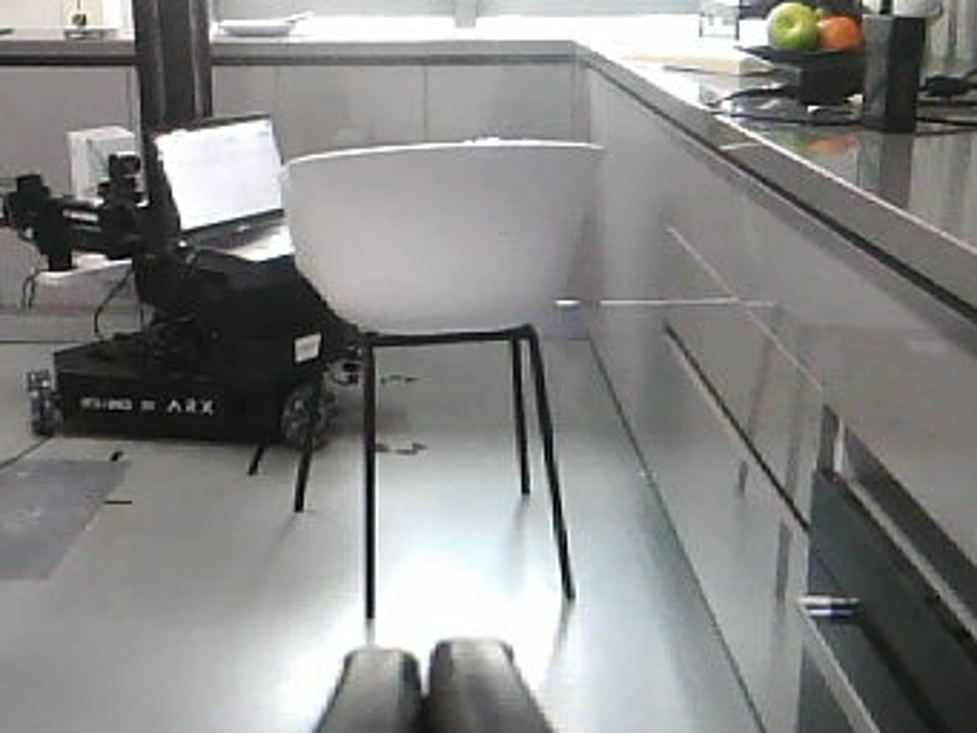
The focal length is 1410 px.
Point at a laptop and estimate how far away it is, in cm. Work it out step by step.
Position in the image: (219, 164)
Edges: (209, 120), (243, 256)
Apparent size = √((243 − 209)² + (256 − 120)²) = 140 px
True size ≈ 31.1 cm
Distance = focal length × true size / apparent size = 1410 × 31.1 / 140 = 313.2 cm
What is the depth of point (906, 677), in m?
1.24
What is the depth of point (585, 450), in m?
3.15
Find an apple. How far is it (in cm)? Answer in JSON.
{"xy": [792, 30], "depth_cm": 215.5}
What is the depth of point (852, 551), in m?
1.38
